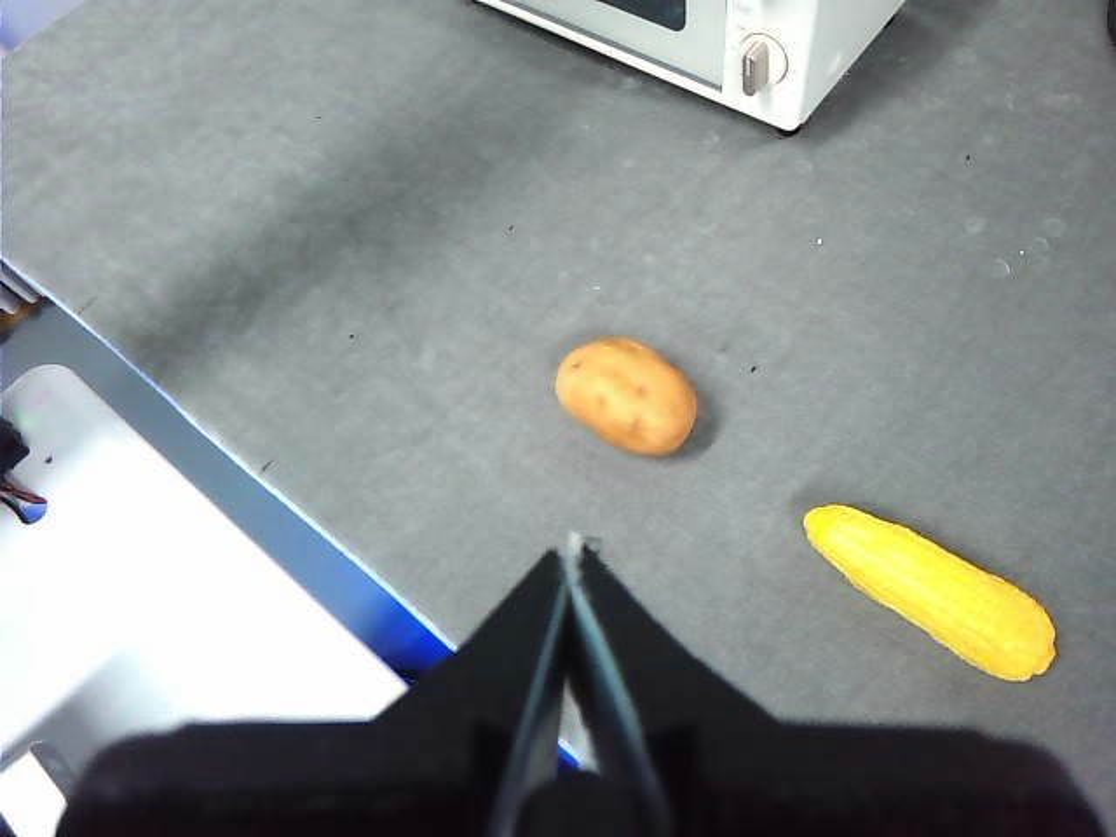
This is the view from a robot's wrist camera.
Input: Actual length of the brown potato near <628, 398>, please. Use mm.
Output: 90 mm.
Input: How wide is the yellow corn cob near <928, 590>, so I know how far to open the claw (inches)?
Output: 1.7 in.
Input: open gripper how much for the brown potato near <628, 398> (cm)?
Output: 6.1 cm.
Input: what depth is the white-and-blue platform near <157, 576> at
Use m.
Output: 0.489 m.
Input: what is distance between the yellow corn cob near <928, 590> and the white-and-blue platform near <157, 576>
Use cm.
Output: 44.6 cm.
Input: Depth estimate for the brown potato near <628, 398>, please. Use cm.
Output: 45.9 cm.
